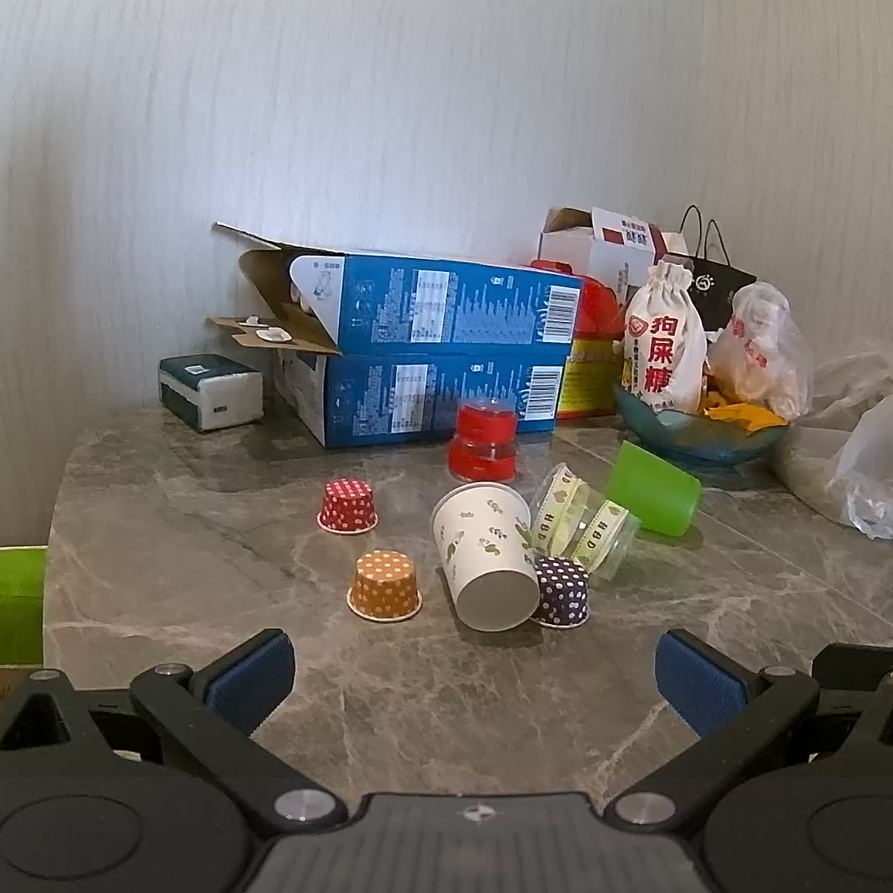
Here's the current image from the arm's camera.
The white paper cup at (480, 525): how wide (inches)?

2.2

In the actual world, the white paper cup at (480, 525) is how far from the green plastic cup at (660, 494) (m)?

0.202

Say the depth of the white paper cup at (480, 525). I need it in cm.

36.4

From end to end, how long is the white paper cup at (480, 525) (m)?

0.101

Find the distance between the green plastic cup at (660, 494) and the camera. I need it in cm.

48.6

